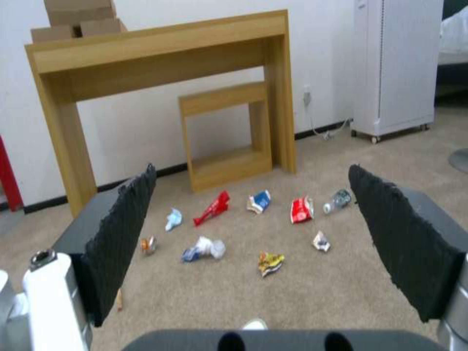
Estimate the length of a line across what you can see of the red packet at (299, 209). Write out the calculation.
Physical size ~ 10.2 cm
Opposite edges: (290, 212), (312, 206)
Size in the image = sqrt((312 - 290)**2 + (212 - 206)**2) = 23 px
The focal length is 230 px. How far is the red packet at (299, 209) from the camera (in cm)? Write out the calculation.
Depth = focal length * physical size / size in the image = 230 * 10.2 / 23 = 102.0 cm
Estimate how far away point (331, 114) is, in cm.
229.0
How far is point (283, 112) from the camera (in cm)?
154.0
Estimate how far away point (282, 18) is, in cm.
138.7
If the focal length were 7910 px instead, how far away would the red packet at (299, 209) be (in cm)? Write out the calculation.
Depth = focal length * physical size / size in the image = 7910 * 10.2 / 23 = 3507.9 cm
